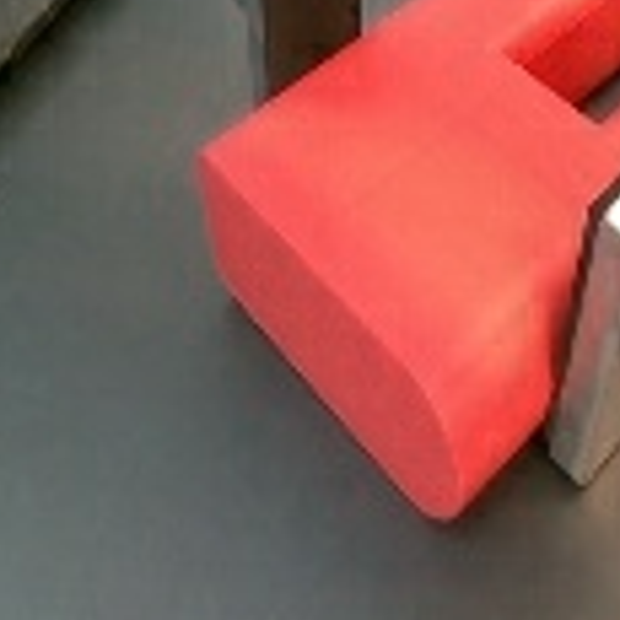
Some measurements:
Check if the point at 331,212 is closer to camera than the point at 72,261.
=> Yes.
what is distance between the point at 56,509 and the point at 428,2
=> 101 mm.
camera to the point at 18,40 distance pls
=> 201 mm.
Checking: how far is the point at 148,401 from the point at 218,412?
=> 13 mm.
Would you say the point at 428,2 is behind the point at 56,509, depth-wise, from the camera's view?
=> Yes.
